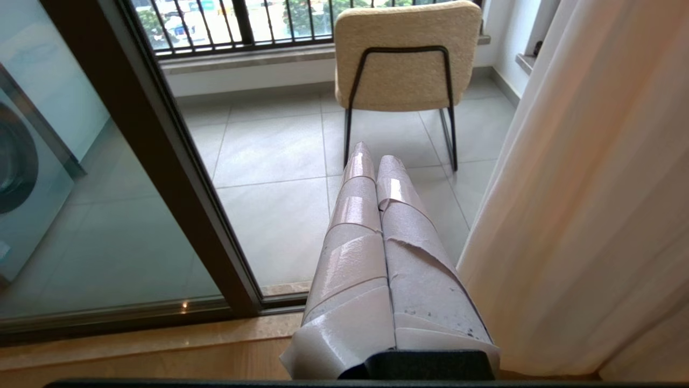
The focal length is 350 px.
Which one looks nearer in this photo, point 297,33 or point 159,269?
point 159,269

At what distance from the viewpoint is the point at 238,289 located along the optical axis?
3.572 feet

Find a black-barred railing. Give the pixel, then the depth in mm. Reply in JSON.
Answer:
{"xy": [225, 21], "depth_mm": 2025}

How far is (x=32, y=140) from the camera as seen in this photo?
666mm

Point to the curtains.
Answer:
(582, 215)

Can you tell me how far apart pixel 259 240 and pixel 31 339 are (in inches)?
32.60

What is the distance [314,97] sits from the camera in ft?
7.319

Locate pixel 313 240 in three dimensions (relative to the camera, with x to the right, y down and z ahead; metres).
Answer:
(-0.126, 0.159, 1.483)

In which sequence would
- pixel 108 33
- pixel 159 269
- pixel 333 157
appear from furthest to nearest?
pixel 333 157 > pixel 159 269 > pixel 108 33

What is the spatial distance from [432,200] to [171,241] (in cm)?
110.5

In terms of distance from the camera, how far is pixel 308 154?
6.106 feet

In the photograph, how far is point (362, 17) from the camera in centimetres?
119.1

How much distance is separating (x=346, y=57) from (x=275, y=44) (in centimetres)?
101.1

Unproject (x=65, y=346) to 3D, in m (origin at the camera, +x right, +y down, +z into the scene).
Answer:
(-0.943, 0.487, 1.188)

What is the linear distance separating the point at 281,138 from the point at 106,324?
119.2 cm

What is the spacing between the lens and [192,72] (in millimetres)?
2114

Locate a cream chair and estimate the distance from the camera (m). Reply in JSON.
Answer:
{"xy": [407, 54], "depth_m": 1.294}

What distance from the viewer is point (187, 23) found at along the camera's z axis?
79.19 inches

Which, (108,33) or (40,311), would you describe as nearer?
(108,33)

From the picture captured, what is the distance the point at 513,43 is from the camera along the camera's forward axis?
2015 millimetres

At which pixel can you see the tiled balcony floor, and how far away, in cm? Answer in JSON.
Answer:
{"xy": [269, 215], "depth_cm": 159.2}
